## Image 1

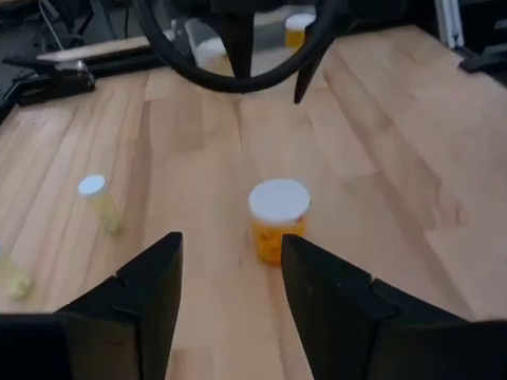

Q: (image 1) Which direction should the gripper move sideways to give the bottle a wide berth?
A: right
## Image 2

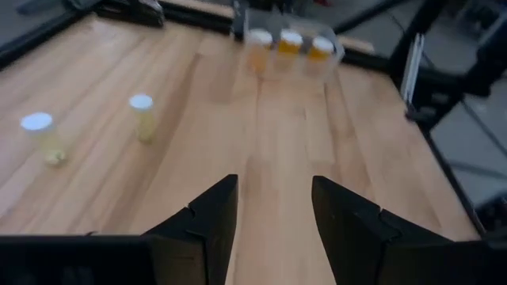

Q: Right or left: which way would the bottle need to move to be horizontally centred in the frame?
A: right
